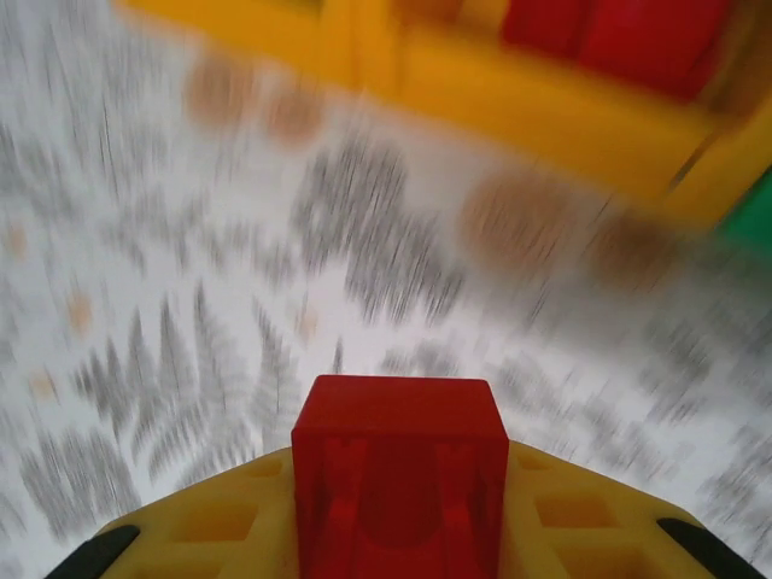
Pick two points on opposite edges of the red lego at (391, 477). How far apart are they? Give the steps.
True size ≈ 3.2 cm
Edges: (294, 477), (504, 477)
Size in the image = 504 − 294 = 210 px
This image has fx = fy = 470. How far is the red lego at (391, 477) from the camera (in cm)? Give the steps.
Depth = focal length × true size ÷ size in the image = 470 × 3.2 ÷ 210 = 7.2 cm
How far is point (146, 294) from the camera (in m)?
0.222
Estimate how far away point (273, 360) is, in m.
0.203
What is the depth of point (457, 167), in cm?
18.4
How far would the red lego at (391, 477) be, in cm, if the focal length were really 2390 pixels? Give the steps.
Depth = focal length × true size ÷ size in the image = 2390 × 3.2 ÷ 210 = 36.4 cm
